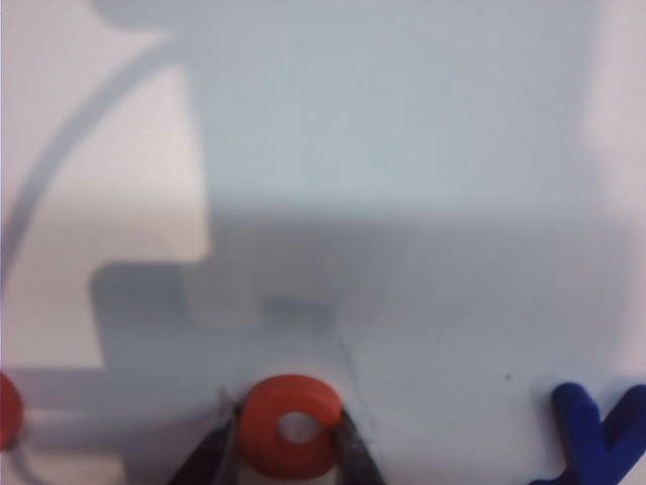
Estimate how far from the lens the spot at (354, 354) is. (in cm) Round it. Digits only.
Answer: 10
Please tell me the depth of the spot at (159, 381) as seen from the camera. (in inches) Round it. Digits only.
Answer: 4
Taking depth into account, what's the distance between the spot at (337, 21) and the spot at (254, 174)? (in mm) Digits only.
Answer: 29
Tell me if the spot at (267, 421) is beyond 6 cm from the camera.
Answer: yes
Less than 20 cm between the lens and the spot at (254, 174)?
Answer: yes
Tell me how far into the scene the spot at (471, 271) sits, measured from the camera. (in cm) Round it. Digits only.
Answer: 9
